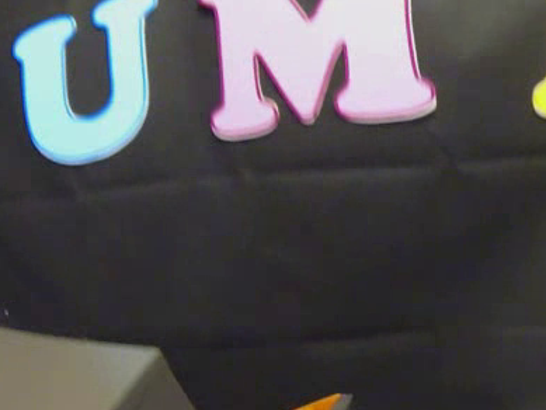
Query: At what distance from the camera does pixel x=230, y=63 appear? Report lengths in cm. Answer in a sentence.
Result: The distance from the camera to pixel x=230, y=63 comes out to 70.3 cm.
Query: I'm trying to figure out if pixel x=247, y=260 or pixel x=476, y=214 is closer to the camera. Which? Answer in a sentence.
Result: Out of pixel x=247, y=260 and pixel x=476, y=214, closest to the camera is pixel x=476, y=214.
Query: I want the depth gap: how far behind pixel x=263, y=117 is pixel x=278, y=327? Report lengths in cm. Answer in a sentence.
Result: Seen from the camera, pixel x=278, y=327 lies further off than pixel x=263, y=117 by about 10.9 cm.
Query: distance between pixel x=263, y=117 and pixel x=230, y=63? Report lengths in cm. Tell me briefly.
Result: The estimated distance from pixel x=230, y=63 to pixel x=263, y=117 is 11.3 cm.
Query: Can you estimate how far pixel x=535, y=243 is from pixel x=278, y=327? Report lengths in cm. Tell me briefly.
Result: The 3D distance between pixel x=278, y=327 and pixel x=535, y=243 comes to 48.7 cm.
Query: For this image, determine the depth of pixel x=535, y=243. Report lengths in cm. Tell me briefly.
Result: Looking through the camera, pixel x=535, y=243 is about 65.1 cm away.
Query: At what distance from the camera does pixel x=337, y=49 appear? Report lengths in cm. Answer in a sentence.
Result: Relative to the camera, pixel x=337, y=49 sits at a depth of 65.0 cm.
